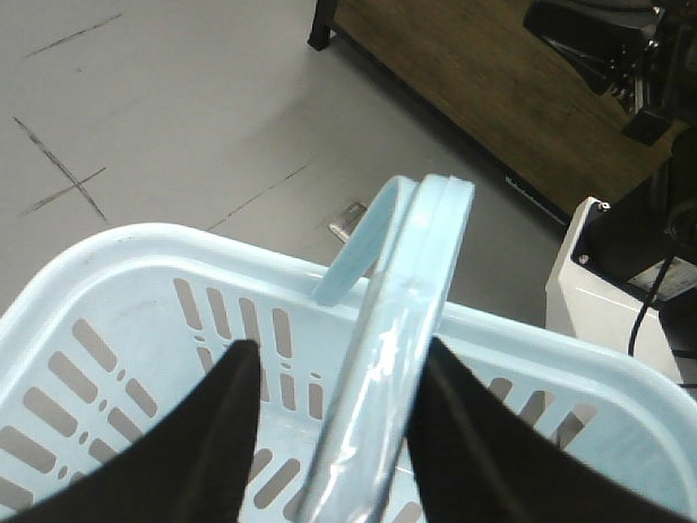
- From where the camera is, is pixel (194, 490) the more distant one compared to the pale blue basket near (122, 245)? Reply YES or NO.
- NO
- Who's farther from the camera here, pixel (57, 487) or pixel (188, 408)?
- pixel (57, 487)
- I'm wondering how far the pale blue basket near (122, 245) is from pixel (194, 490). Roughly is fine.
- 18cm
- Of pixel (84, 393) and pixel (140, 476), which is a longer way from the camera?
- pixel (84, 393)
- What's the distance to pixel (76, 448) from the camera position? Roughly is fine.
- 27cm
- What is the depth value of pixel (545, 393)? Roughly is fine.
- 24cm
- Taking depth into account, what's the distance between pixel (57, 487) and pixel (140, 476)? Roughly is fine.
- 23cm
